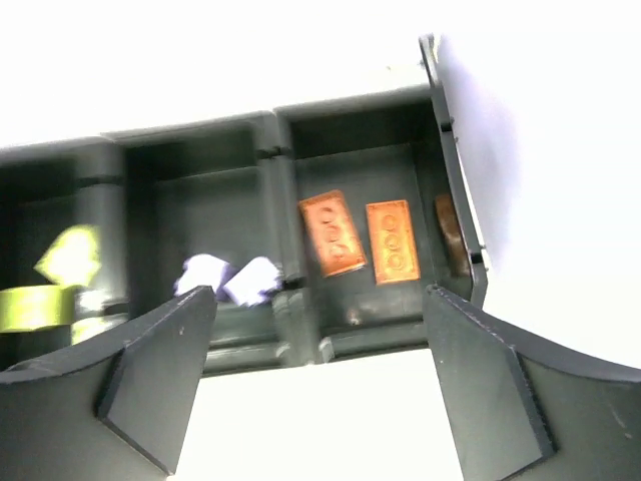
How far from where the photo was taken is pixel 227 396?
314 mm

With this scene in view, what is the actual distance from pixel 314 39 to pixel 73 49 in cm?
19.6

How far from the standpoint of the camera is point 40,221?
0.347m

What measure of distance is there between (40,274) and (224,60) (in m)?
0.246

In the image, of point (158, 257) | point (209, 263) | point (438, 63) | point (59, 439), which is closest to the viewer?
point (59, 439)

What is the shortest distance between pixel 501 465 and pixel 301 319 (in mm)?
175

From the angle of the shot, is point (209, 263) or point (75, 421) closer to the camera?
point (75, 421)

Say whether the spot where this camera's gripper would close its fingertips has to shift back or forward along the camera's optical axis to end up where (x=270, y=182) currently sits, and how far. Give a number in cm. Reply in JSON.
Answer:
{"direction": "forward", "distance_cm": 11.5}

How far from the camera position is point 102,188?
0.887 feet

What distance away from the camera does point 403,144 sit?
341 mm

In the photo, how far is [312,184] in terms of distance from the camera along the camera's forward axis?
0.340 meters

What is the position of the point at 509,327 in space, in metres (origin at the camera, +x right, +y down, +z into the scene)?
(0.049, 0.022, 0.099)

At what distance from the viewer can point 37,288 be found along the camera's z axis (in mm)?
310

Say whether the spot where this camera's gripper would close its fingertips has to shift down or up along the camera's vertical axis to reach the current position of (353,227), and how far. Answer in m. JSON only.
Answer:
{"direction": "up", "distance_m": 0.030}

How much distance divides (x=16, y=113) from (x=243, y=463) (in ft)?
1.230

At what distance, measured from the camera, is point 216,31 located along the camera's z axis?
1.043 ft

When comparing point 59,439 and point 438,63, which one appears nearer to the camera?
point 59,439

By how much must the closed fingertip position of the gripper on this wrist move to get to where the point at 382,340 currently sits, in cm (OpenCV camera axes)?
(4.6, 5.0, 12.8)

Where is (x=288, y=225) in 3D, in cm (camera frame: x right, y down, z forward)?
(-1.8, -0.8, 25.6)

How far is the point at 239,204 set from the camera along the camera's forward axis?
1.119 ft

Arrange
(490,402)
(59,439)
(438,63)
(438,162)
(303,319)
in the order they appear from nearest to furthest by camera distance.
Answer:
(59,439)
(490,402)
(303,319)
(438,162)
(438,63)

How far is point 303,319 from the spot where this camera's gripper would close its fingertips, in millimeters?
109

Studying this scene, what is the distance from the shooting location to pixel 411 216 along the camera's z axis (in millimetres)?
331

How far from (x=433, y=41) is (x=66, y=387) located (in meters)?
0.400

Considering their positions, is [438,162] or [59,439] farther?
[438,162]

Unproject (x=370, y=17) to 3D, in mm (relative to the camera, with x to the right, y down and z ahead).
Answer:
(45, -188, 333)

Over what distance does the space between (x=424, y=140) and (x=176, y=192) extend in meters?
0.212
